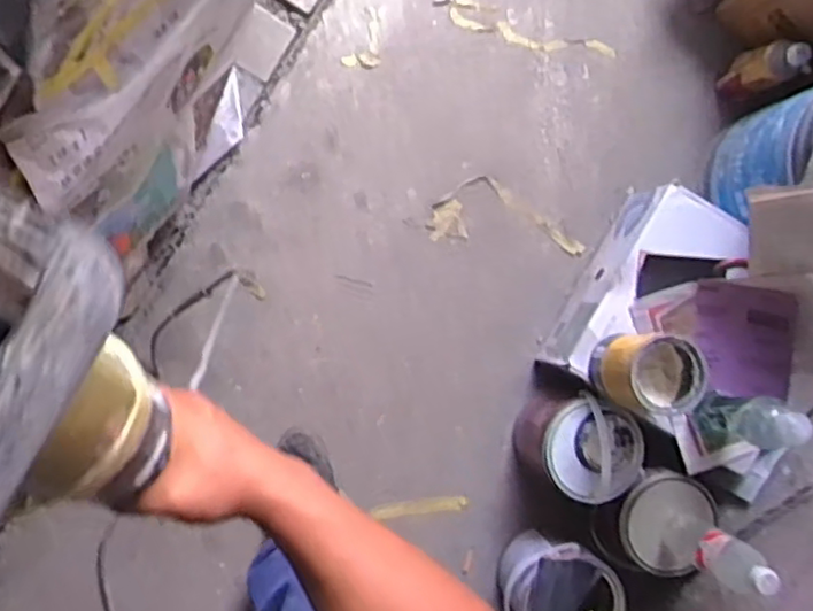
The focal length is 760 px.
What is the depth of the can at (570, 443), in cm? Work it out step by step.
Edges: (513, 448), (644, 448)
True span: about 21.3 cm
Apparent span = 644 - 513 = 131 px
Depth = focal length * true span / apparent span = 760 * 21.3 / 131 = 123.6 cm
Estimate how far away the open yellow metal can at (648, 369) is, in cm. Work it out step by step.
Edges: (588, 373), (707, 373)
True span: about 17.0 cm
Apparent span = 707 - 588 = 119 px
Depth = focal length * true span / apparent span = 760 * 17.0 / 119 = 108.6 cm
